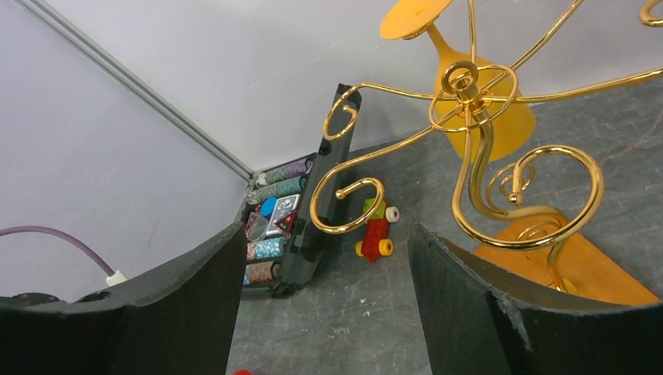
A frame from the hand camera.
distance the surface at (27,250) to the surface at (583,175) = 39 inches.
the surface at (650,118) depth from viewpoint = 19 inches.
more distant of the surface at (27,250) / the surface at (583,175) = The surface at (27,250).
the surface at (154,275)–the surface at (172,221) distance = 37 inches.
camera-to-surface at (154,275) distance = 4 inches.
